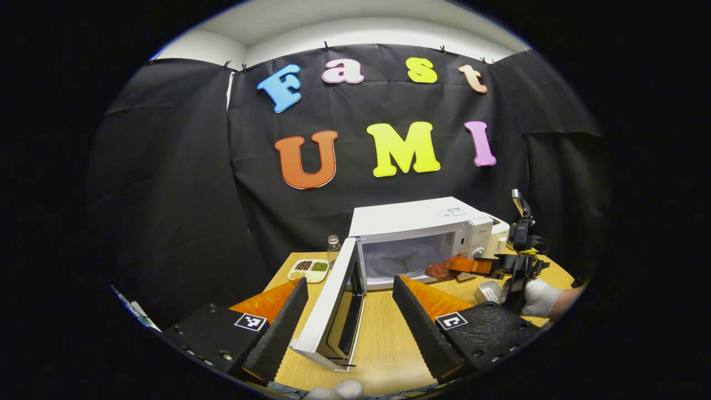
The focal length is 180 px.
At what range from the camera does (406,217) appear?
48.5 cm

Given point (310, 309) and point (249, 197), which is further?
point (249, 197)

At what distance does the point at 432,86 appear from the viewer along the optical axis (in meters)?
0.70

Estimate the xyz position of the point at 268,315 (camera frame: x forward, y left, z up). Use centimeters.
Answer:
(7.6, 5.1, -7.6)

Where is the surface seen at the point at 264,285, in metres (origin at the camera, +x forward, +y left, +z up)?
(0.771, 0.489, -0.506)

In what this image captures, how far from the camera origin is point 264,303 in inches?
3.48

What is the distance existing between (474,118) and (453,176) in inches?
16.78

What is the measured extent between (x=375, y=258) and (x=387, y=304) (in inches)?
7.73

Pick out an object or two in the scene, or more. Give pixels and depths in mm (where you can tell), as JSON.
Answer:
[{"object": "white microwave", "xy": [414, 222], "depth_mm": 442}, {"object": "light wooden table", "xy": [383, 339]}, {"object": "clear little bottle", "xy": [333, 245]}]

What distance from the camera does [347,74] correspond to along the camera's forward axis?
68.8 cm

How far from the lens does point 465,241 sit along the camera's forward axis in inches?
16.30

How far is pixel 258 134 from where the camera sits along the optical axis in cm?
72.3

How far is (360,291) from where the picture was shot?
432 mm

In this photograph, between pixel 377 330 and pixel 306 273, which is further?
pixel 306 273

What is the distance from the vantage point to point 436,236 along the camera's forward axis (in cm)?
55.6

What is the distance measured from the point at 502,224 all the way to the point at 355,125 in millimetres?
783

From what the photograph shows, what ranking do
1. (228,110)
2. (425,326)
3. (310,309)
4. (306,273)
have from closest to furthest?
(425,326)
(310,309)
(306,273)
(228,110)

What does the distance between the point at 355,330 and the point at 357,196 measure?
62.7 centimetres
